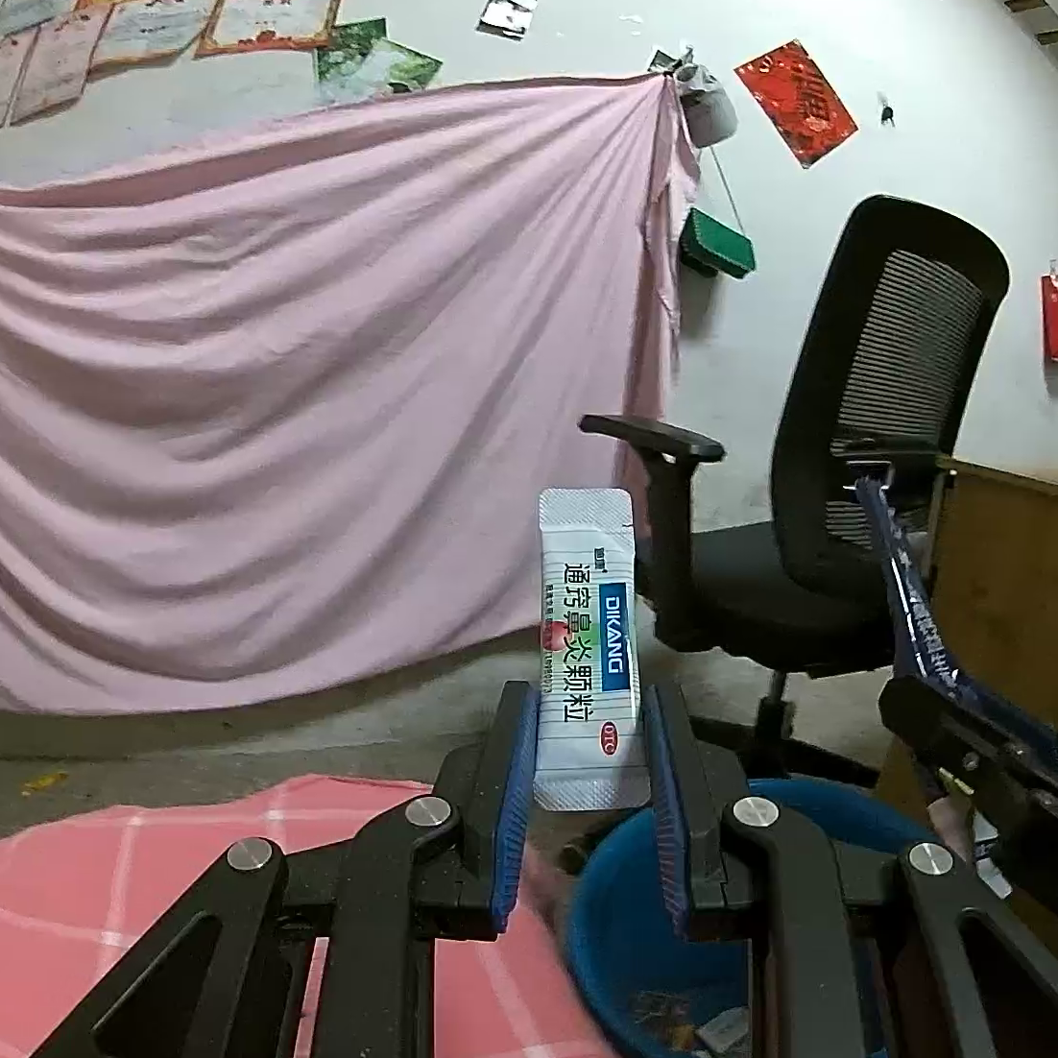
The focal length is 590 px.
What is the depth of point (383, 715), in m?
1.11
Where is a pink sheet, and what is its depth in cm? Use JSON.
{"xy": [247, 401], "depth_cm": 82.5}
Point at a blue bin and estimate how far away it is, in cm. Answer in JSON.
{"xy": [640, 939], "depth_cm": 38.0}
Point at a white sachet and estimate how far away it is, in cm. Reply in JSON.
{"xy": [588, 641], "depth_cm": 11.7}
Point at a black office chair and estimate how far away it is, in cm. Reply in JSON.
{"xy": [843, 473], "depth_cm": 59.1}
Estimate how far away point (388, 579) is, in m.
1.01
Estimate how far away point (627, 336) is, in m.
1.08
